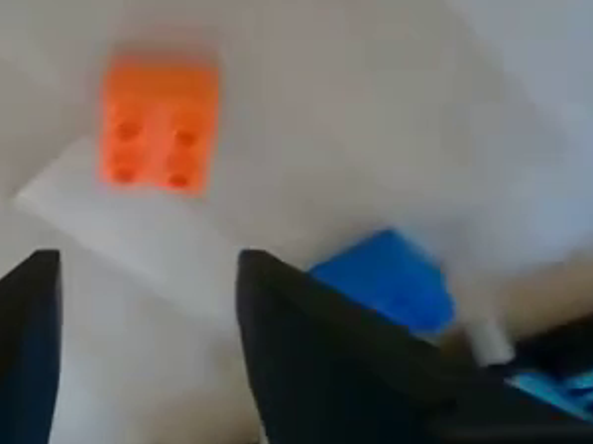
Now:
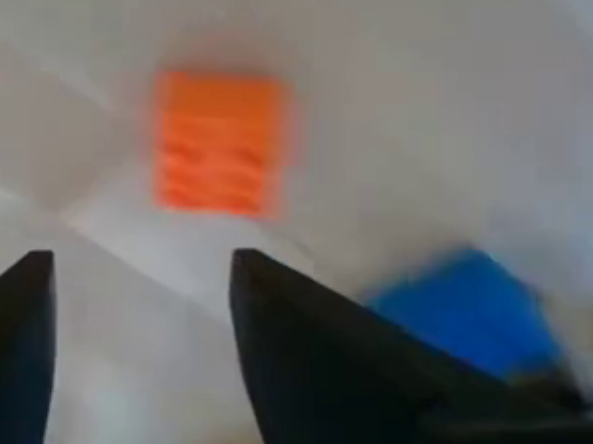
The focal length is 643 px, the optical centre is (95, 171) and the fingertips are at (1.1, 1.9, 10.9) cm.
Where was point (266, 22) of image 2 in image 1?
[200, 16]
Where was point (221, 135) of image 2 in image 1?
[161, 118]
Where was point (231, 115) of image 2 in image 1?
[170, 99]
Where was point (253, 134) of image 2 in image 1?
[191, 117]
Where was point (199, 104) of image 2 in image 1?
[141, 88]
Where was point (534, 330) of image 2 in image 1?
[440, 300]
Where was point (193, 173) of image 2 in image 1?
[136, 154]
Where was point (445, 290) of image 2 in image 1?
[364, 263]
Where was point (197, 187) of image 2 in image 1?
[140, 167]
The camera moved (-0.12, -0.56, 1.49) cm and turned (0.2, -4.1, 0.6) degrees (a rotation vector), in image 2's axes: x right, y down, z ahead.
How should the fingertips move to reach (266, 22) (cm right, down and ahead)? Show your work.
In image 1: (200, 16)
Lens distortion: small
Without the rotation = (200, 16) rotated by (-0.2, 4.1, -0.6) degrees = (246, 15)
Shift in x = 246 - 266 = -20 px
Pixels from centre = 246 - 95 = 151 px
Depth = (focal length × move right - pixels from centre × move ahead) / shift = (643 × (-0.12) - 151 × 1.49) / (-20) = (-77.16 - 224.99) / (-20) = -302.15 / (-20) = 15.1 cm
Right of the camera = (x - centre x) × depth / focal length = (266 - 95) × 15.1 / 643 = 4.0 cm
Down from the camera = (y - centre y) × depth / focal length = (22 - 171) × 15.1 / 643 = -3.5 cm
Offset = (right, down, depth) - fingertips = (4.0, -3.5, 15.1) - (1.1, 1.9, 10.9) = (2.9, -5.4, 4.2) cm
Between the fingers? no
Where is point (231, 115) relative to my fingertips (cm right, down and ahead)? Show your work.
In image 1: (170, 99)
Lens distortion: small
Without the rotation = (170, 99) rotated by (-0.2, 4.1, -0.6) degrees = (216, 99)
Shift in y = 99 - 115 = -16 px
Pixels from centre = 99 - 171 = -72 px
Depth = (focal length × move down - pixels from centre × move ahead) / shift = (643 × (-0.56) - (-72) × 1.49) / (-16) = (-360.08 - (-107.28)) / (-16) = -252.8 / (-16) = 15.8 cm
Right of the camera = (x - centre x) × depth / focal length = (231 - 95) × 15.8 / 643 = 3.3 cm
Down from the camera = (y - centre y) × depth / focal length = (115 - 171) × 15.8 / 643 = -1.4 cm
Offset = (right, down, depth) - fingertips = (3.3, -1.4, 15.8) - (1.1, 1.9, 10.9) = (2.2, -3.3, 4.9) cm
Between the fingers? no
